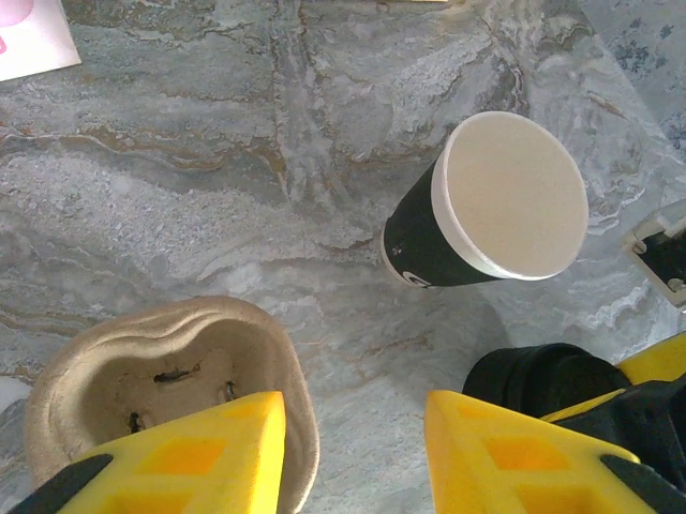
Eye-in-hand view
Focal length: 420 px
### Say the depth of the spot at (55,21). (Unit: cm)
23.2

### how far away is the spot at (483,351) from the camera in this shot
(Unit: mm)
305

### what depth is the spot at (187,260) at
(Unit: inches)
10.1

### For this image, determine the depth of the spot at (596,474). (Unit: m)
0.057

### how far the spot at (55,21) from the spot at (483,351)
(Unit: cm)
33.8

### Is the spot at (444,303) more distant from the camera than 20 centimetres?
yes

